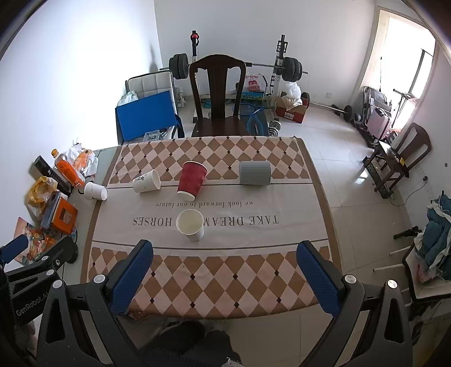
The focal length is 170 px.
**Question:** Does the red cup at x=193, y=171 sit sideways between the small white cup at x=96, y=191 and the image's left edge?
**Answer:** no

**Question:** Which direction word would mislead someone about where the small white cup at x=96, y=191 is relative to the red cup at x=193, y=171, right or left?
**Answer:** right

